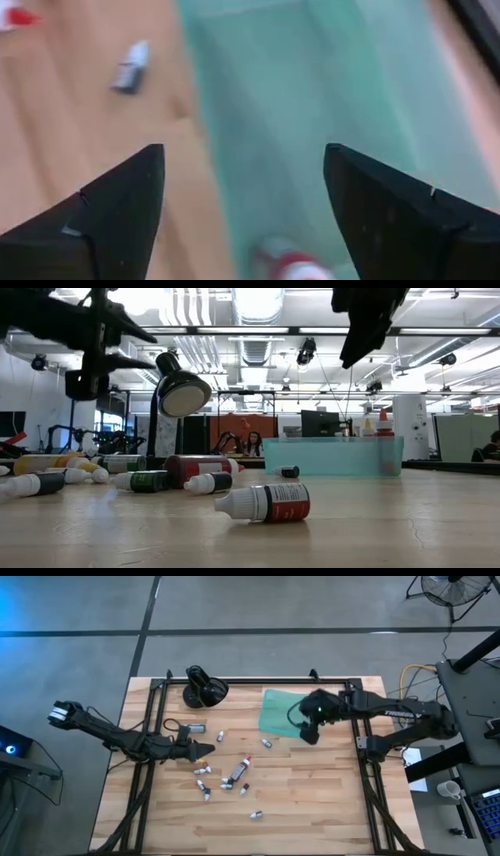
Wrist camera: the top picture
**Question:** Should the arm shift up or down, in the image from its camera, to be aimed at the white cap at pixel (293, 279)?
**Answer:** down

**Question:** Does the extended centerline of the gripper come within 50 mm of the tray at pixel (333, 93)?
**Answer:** No.

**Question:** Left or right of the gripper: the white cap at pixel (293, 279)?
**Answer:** right

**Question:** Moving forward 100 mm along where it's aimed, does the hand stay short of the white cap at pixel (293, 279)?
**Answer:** No.

